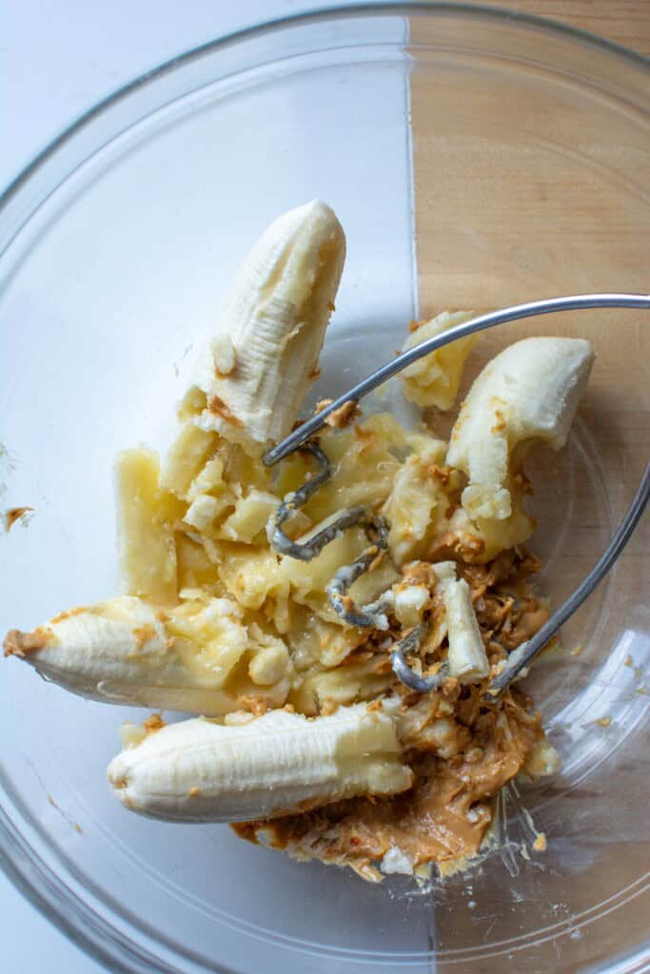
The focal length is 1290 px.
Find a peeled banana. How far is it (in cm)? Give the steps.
Position in the image: (260, 765)
Edges: (108, 779), (398, 749)
Apparent size = sqrt((398 - 108)^2 + (779 - 749)^2) = 292 px
Actual size ≈ 8.5 cm
Distance from the camera = focal length * actual size / apparent size = 1290 * 8.5 / 292 = 37.6 cm
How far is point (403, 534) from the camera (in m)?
0.402
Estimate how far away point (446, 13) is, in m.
0.415
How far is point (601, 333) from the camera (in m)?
0.447
